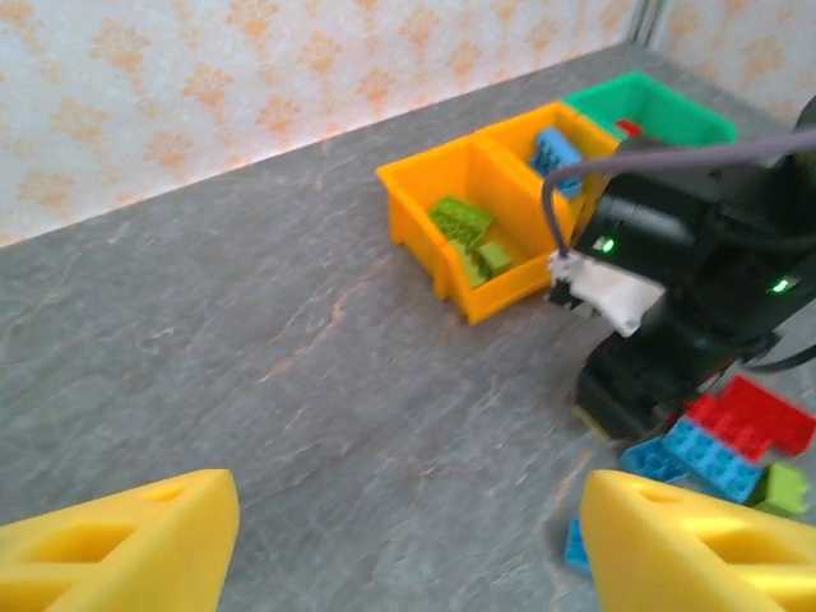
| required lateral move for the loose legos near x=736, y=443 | right |
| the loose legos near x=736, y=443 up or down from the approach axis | down |
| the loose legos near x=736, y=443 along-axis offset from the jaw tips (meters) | 0.234 |
